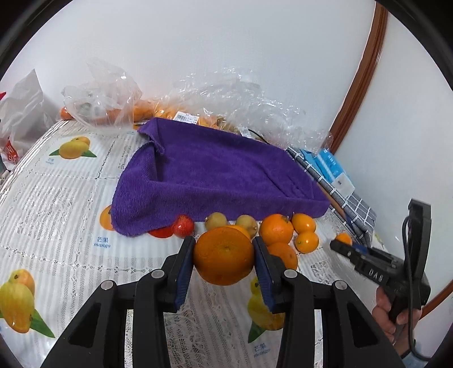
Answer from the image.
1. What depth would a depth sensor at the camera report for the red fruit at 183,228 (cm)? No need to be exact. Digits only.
16
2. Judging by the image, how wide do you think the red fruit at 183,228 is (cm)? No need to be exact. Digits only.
2
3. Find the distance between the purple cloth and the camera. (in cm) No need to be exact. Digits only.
26
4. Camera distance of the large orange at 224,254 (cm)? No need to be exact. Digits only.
10
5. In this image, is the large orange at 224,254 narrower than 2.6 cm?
No
